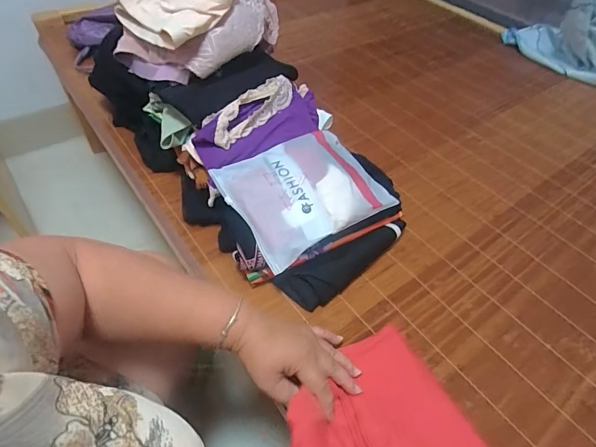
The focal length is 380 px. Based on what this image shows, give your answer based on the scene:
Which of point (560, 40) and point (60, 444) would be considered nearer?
point (60, 444)

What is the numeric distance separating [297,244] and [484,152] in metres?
0.542

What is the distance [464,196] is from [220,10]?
1.730 feet

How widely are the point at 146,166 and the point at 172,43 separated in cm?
23.0

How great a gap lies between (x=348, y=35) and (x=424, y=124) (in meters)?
0.532

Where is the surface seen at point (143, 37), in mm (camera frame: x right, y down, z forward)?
(-257, -308, 626)

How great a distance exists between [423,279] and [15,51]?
1432 mm

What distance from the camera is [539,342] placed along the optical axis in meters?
0.520

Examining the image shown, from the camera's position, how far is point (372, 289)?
554mm

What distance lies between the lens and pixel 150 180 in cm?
66.2

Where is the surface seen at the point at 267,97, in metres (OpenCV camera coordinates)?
(-0.049, -0.201, 0.602)

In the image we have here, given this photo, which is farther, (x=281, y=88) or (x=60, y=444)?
(x=281, y=88)

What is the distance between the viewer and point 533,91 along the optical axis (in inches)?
40.29

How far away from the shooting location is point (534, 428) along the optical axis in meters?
0.440

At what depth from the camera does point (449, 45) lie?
1.225 meters

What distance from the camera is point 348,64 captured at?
107.0 centimetres

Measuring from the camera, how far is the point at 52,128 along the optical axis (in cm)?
134.4

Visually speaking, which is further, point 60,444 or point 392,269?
point 392,269

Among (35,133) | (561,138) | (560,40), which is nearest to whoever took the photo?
(561,138)

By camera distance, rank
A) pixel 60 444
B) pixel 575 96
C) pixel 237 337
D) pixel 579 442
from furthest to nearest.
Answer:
pixel 575 96 → pixel 579 442 → pixel 237 337 → pixel 60 444

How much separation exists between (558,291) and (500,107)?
1.794 feet

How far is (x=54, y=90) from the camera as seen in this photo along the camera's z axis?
1.353 metres

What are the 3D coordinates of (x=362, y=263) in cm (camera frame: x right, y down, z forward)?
(9.8, 6.1, 57.2)
